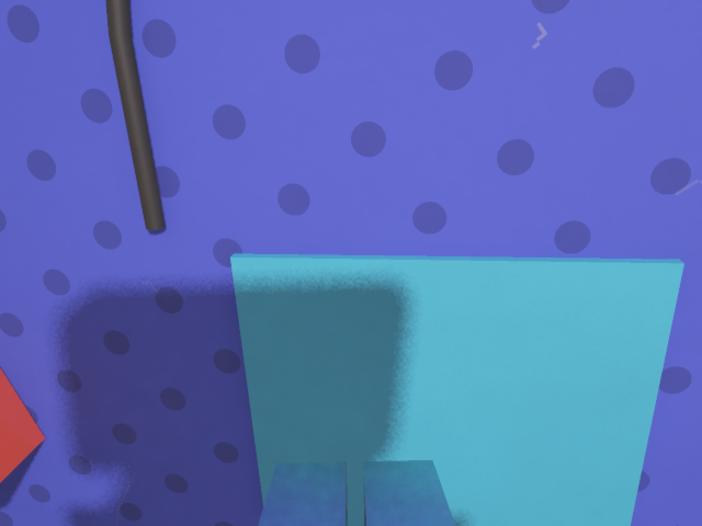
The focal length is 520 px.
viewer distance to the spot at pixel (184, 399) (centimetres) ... 14.5
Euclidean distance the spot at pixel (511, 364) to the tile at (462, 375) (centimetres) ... 1.2
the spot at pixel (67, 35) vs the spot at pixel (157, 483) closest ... spot at pixel (67, 35)
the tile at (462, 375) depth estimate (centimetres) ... 12.7
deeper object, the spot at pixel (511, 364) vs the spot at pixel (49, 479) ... spot at pixel (49, 479)
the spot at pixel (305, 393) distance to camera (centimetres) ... 13.5
